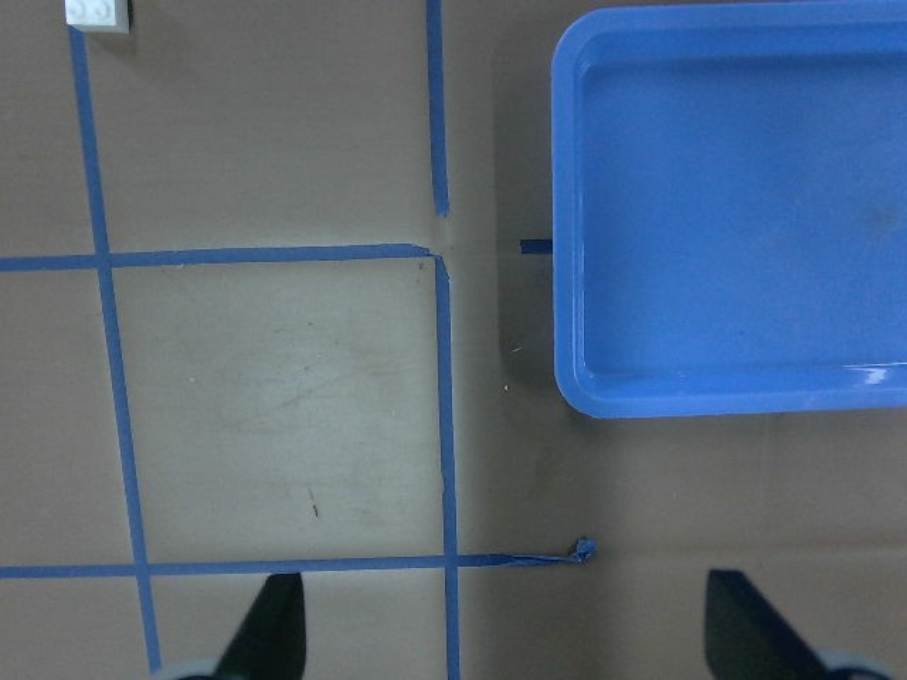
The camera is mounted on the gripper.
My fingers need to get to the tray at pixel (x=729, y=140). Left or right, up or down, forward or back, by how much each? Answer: right 0.171 meters; up 0.162 meters; forward 0.311 meters
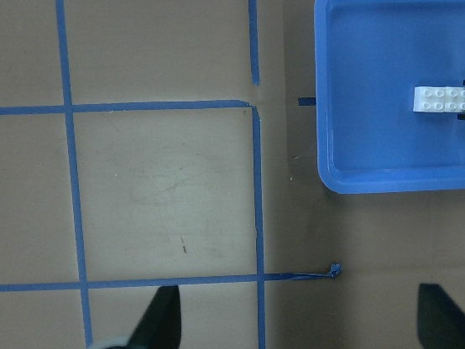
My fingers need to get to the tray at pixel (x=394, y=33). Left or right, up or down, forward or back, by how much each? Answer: right 0.145 meters; up 0.166 meters; forward 0.364 meters
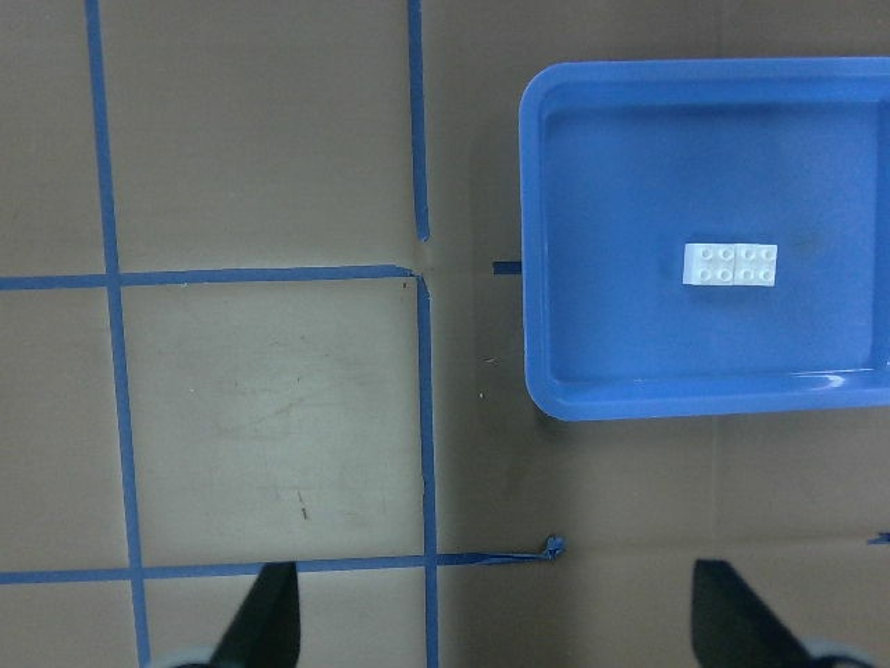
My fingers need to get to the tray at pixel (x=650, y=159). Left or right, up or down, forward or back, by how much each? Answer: right 0.143 meters; up 0.156 meters; forward 0.367 meters
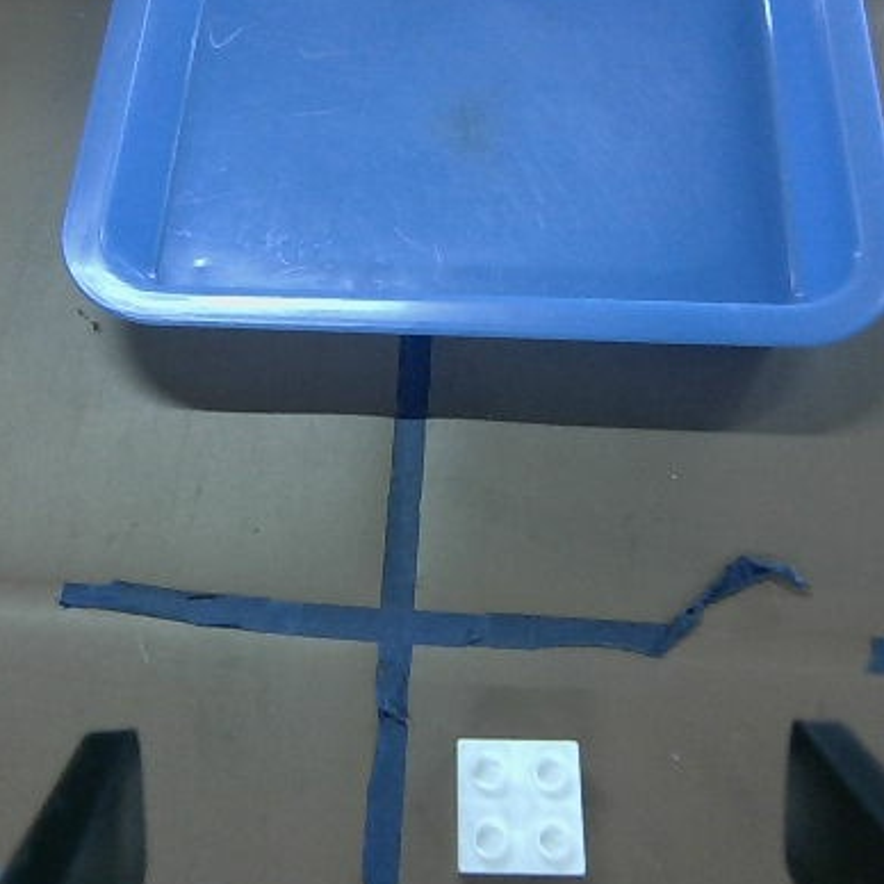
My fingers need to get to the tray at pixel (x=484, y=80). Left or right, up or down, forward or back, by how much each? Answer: right 0.026 meters; up 0.139 meters; forward 0.250 meters
